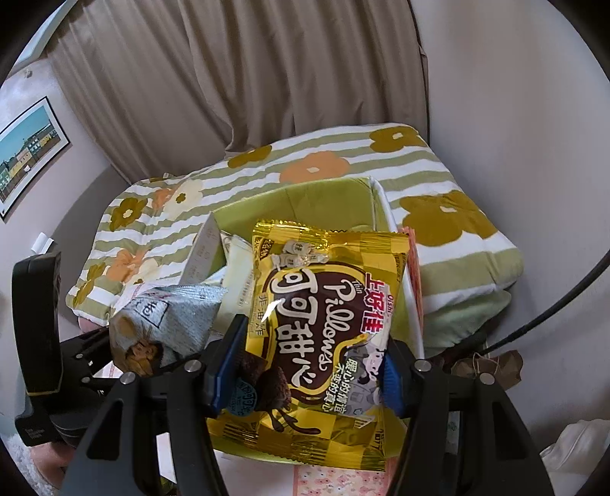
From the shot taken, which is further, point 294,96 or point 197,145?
point 197,145

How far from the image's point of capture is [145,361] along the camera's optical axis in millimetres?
100

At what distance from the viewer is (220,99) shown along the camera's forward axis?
0.94m

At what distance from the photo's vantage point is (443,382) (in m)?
0.06

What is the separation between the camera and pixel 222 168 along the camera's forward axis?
113.2 centimetres

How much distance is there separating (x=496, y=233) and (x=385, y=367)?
0.51 metres

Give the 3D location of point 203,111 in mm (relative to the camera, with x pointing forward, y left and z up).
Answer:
(1084, 602, 886)

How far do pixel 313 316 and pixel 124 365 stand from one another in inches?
4.47

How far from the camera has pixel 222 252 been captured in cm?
33.3

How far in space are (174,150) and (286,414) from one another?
69.08 inches

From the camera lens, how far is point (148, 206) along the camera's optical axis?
1125 mm

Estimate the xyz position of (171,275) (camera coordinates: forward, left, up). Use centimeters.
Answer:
(74.2, 48.0, -5.4)

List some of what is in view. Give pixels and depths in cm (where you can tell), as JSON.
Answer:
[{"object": "black cable", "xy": [553, 305]}, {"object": "gold cocoa snack bag", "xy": [324, 324], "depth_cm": 9.2}, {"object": "green-striped floral blanket", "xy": [450, 214], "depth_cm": 48.7}, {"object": "box", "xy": [378, 198], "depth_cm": 26.6}]

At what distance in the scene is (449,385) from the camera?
0.06 m

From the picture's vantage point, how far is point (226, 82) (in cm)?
92.7

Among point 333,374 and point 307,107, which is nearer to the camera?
point 333,374

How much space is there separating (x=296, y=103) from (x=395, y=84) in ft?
1.82
